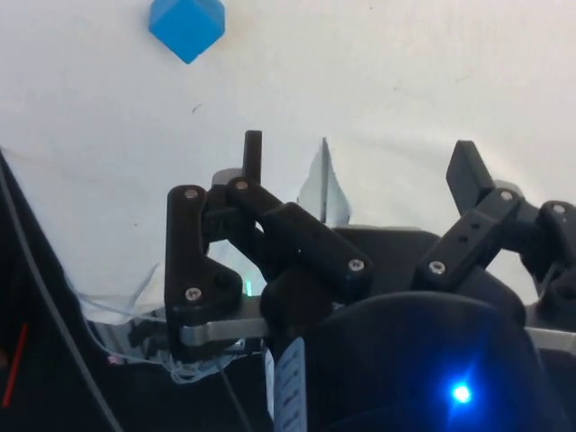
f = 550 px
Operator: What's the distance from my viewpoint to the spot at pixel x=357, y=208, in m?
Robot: ~0.752 m
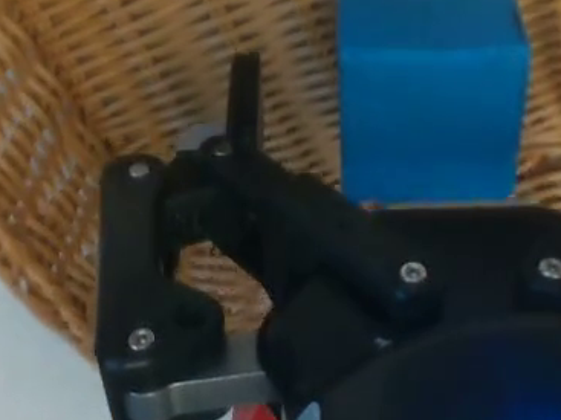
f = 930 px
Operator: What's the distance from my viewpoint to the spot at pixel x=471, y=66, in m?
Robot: ~0.229 m
